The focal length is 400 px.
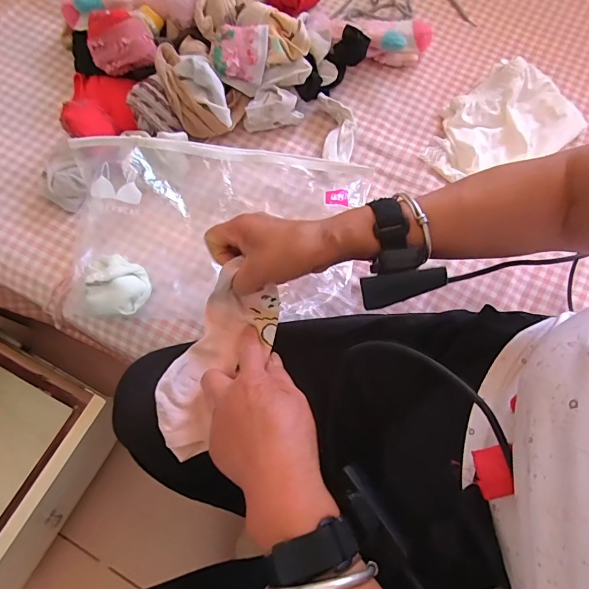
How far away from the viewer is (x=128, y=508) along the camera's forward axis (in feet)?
2.328

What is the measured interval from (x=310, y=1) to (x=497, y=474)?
0.724 meters

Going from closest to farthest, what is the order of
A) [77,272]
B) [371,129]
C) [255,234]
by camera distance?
[255,234], [77,272], [371,129]

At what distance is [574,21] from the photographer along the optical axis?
65.8 cm

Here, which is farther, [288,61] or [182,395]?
[288,61]

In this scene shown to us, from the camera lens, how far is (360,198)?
0.516 metres

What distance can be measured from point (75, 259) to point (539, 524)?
1.743 feet

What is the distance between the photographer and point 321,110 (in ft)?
1.981

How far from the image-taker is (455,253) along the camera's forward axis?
350 mm

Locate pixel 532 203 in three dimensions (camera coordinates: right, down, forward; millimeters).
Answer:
(183, -70, 307)

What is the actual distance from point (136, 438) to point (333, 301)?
10.92 inches

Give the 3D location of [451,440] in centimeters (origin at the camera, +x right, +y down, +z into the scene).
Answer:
(12.5, 11.6, 31.7)

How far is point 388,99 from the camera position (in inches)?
24.33

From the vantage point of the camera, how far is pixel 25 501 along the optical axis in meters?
0.518

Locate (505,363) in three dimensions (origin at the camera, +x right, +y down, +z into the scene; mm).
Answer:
(179, 59, 338)

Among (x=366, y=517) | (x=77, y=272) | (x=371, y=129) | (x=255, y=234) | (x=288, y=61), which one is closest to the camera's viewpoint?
(x=366, y=517)

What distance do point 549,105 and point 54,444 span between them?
852 millimetres

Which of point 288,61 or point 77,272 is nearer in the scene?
point 77,272

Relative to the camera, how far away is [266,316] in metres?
0.393

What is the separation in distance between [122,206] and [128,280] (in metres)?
0.087

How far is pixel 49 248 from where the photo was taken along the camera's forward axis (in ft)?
1.683

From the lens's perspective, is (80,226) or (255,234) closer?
(255,234)

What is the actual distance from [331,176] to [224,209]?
5.97 inches
